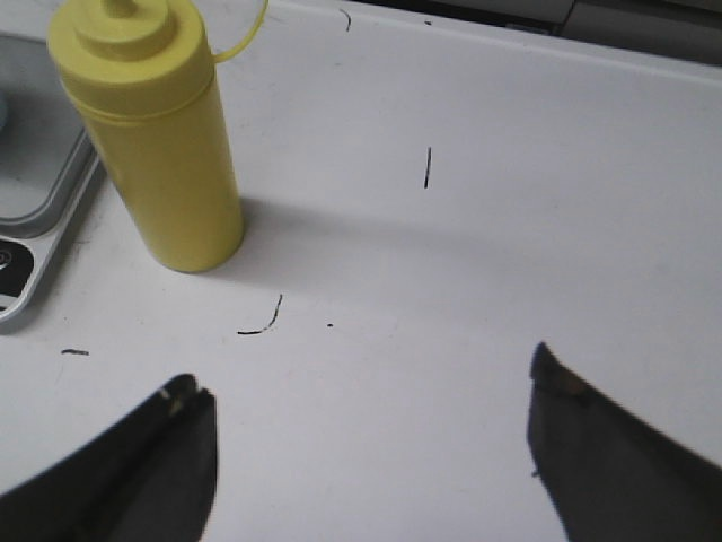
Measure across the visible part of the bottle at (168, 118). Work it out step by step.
True size: about 6.3 cm
Edges: (99, 155), (218, 93)
Size in the image = sqrt((218 - 99)^2 + (155 - 93)^2) = 134 px
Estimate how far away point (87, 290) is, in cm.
34.3
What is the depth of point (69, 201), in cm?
34.7
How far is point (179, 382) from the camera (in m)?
0.11
